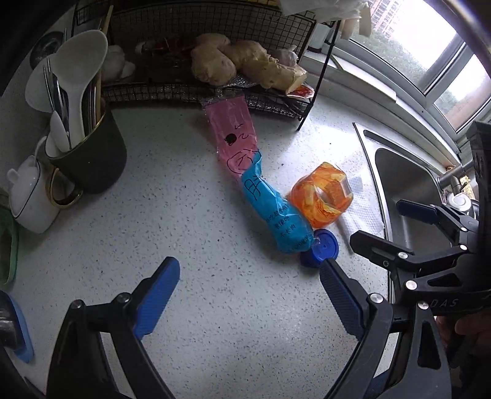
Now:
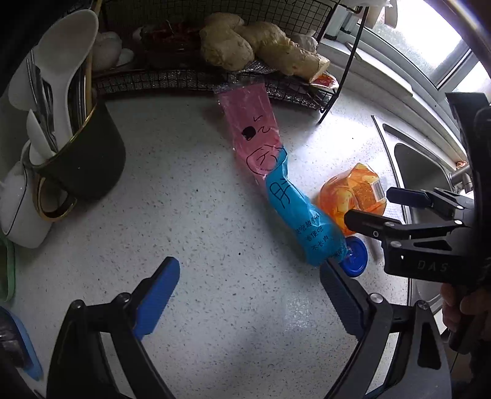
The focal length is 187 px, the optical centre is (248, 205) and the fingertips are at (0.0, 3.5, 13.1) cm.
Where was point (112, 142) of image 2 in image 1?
[117, 144]
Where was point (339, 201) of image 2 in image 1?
[306, 194]
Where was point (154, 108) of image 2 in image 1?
[152, 117]
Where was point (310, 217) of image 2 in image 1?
[278, 208]
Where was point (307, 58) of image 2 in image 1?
[283, 72]
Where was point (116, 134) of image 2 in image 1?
[119, 138]
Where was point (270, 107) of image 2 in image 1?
[249, 116]
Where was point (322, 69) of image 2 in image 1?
[298, 81]
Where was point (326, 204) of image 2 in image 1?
[296, 198]
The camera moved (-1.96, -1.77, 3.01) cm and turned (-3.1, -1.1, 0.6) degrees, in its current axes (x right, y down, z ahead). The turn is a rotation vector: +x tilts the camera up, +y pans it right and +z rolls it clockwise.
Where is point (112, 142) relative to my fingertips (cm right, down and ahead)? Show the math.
Same point in image 1: (117, 144)
Lens distortion: too large to triangulate
Depth ≈ 12.9 cm
Right of the camera ≈ -12.3 cm
Down from the camera ≈ -5.7 cm
From the fingertips = (right, down, depth) - fingertips = (-12.3, -5.7, 12.9) - (0.0, 3.5, 13.1) = (-12.3, -9.2, -0.2) cm
If I closed now, would that point be between the fingertips? no
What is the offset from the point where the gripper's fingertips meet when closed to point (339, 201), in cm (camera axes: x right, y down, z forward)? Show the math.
Same point in image 1: (306, 194)
Lens distortion: too large to triangulate
Depth ≈ 16.0 cm
Right of the camera ≈ 8.5 cm
Down from the camera ≈ -0.4 cm
From the fingertips = (right, down, depth) - fingertips = (8.5, -0.4, 16.0) - (0.0, 3.5, 13.1) = (8.5, -3.9, 2.9) cm
If I closed now, would that point be between the fingertips? no
